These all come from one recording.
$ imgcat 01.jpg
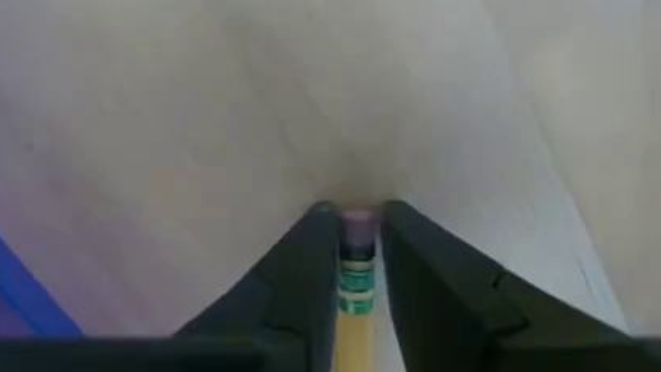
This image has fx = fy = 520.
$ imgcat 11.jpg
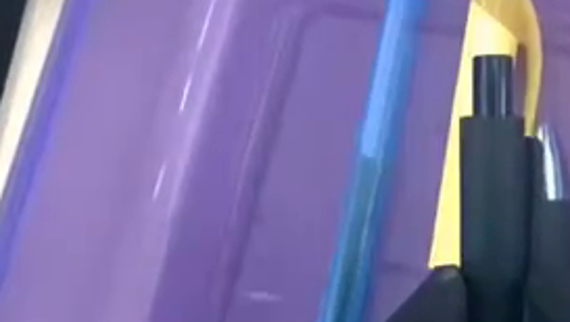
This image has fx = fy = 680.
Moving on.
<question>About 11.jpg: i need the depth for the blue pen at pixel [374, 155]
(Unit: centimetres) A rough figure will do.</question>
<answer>Seen from the camera, the blue pen at pixel [374, 155] lies at a depth of 14 centimeters.</answer>
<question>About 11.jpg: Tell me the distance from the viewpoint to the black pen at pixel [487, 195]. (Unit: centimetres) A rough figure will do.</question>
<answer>The black pen at pixel [487, 195] is at a depth of 10 centimeters.</answer>
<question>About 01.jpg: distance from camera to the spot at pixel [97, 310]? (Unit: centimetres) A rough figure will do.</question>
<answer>Measured from the camera, the spot at pixel [97, 310] is 9 centimeters away.</answer>
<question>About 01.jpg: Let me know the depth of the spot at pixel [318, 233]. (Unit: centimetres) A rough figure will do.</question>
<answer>Relative to the camera, the spot at pixel [318, 233] sits at a depth of 9 centimeters.</answer>
